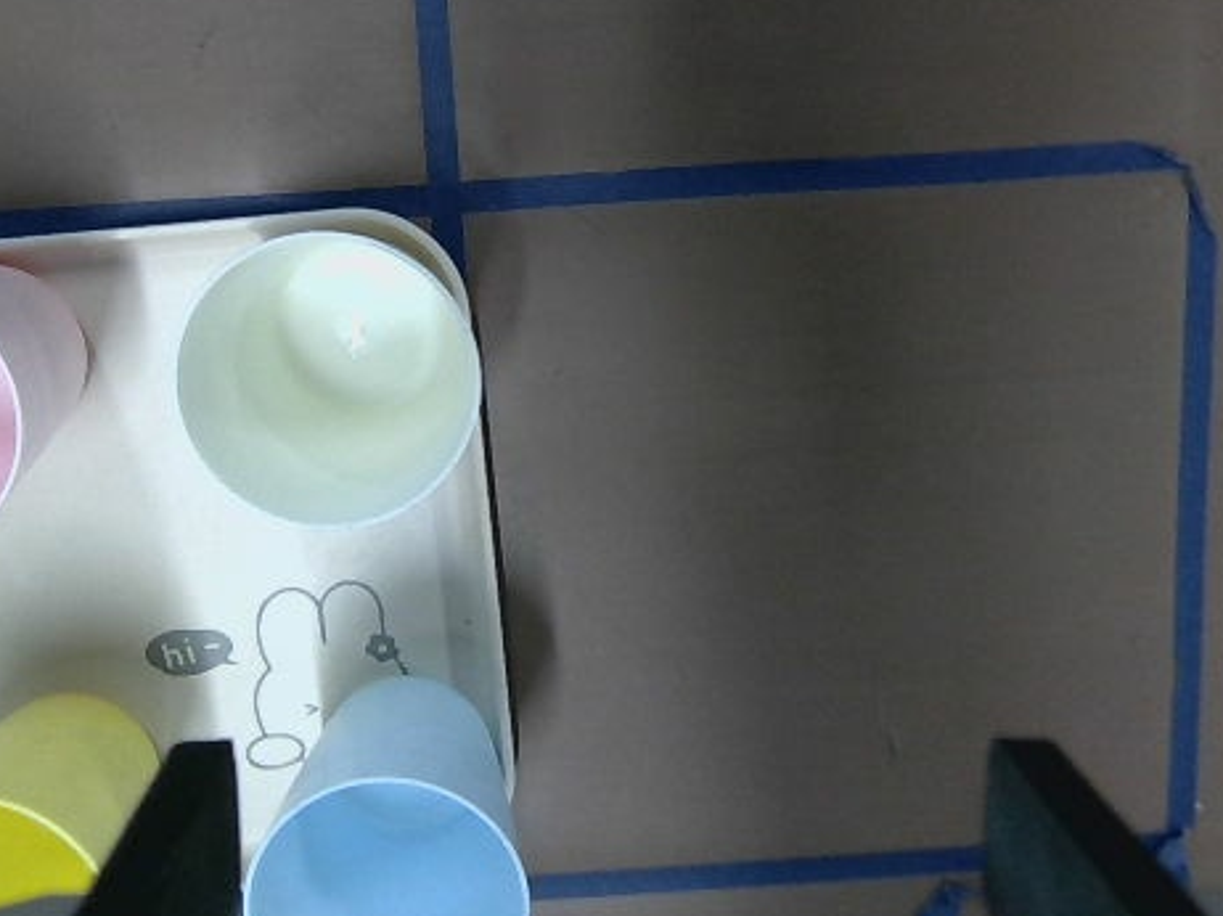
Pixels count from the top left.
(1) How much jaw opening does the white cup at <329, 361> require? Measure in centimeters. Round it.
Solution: The white cup at <329, 361>: about 8 cm.
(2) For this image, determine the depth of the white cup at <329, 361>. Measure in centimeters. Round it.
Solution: Approximately 36 cm.
